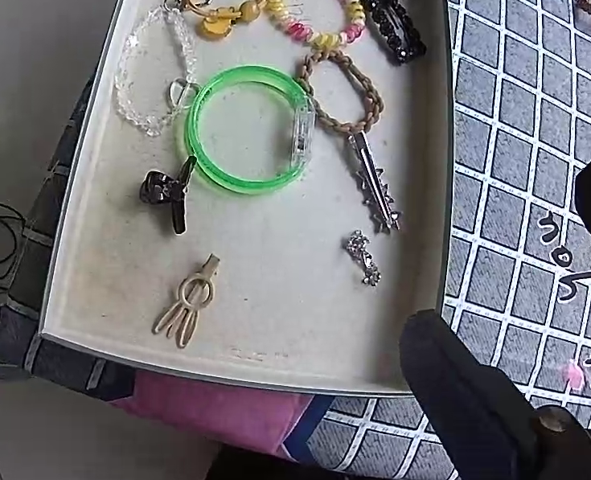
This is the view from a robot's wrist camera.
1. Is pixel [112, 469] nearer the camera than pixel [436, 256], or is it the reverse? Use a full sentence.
Looking at pixel [112, 469] and pixel [436, 256], what sits nearer the lens is pixel [436, 256].
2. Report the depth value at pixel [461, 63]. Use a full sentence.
Pixel [461, 63] lies at roughly 340 mm from the camera.
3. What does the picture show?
The picture shows a shallow white tray of bracelets and hair accessories on a grid-patterned cloth, with a dark gripper at the right.
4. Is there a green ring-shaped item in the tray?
Yes, a bright green ring-shaped item is in the tray.
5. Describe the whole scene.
A shallow white tray holds bracelets, hair clips and other small accessories, including a bright green ring. It rests on a dark patterned cloth with white grid lines, and some pink fabric shows below it. Dark gripper parts reach in from the right.
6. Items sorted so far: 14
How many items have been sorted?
So far, 14 items have been sorted.
